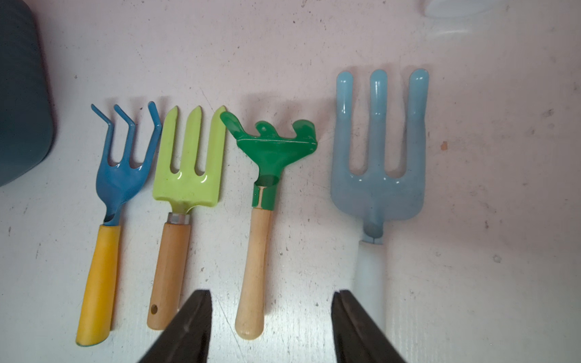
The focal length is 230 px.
1. Let me know whether the spot at pixel x=516, y=92 is farther from the camera than 40 cm. (yes/no)
No.
2. Let me know whether the spot at pixel x=414, y=117 is farther from the camera than 40 cm. (yes/no)
No.
3. Let me know whether the spot at pixel x=526, y=89 is farther from the camera than 7.9 cm. (yes/no)
Yes.
4. Let me know whether the spot at pixel x=325, y=274 is farther from the camera than 11 cm. (yes/no)
Yes.
